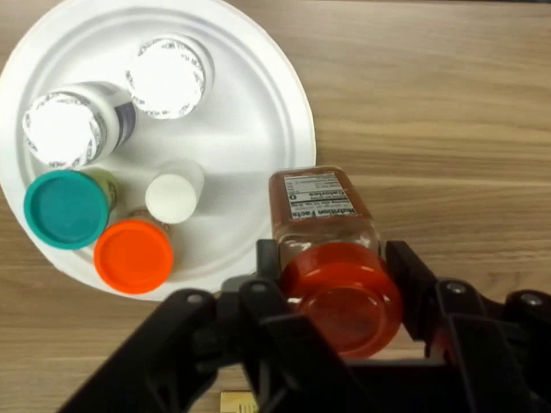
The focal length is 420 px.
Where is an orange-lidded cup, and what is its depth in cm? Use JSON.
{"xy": [133, 256], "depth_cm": 27.6}
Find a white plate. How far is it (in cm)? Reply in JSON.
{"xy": [254, 120], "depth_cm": 30.3}
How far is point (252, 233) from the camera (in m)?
0.321
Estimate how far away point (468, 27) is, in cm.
29.5
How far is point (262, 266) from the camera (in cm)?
14.4
